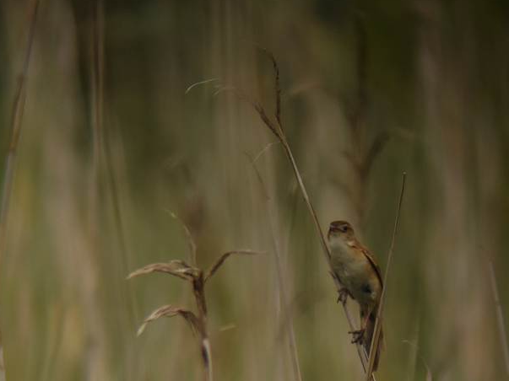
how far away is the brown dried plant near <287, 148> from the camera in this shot 79.4 centimetres
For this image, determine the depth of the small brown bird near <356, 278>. 90.3 centimetres
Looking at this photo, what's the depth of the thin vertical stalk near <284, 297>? 89.6 centimetres
